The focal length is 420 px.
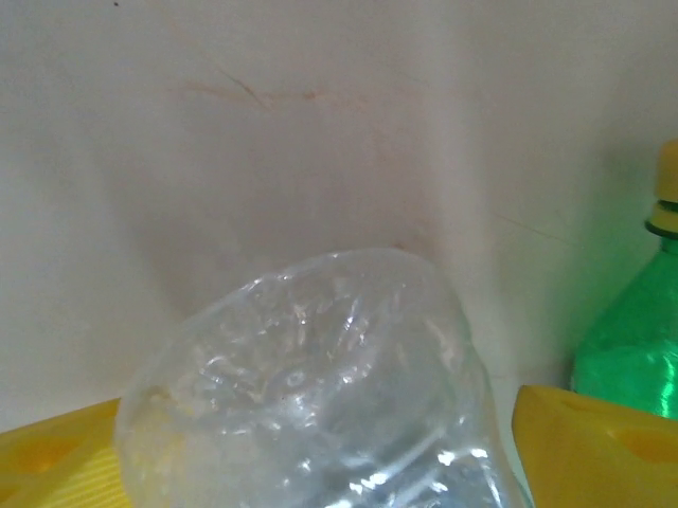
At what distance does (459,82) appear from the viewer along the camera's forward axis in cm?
9.7

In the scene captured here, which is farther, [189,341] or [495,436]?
[495,436]

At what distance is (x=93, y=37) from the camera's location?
81mm

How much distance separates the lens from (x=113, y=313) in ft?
0.314

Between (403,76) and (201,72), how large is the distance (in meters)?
0.044

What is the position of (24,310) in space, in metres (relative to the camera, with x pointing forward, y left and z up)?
(0.092, 0.070, -0.013)

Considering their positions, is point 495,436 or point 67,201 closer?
point 67,201

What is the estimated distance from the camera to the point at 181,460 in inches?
3.46

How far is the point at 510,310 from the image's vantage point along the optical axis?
0.118 meters

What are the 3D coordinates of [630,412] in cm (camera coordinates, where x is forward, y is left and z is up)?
(7.5, -5.3, -2.9)

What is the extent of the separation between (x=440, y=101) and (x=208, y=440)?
0.306ft

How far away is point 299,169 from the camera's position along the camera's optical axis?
0.313 feet

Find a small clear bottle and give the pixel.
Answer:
(319,382)

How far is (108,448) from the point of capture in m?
0.068

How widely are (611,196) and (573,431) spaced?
0.073 m

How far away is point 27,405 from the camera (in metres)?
0.098

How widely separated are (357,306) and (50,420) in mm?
65
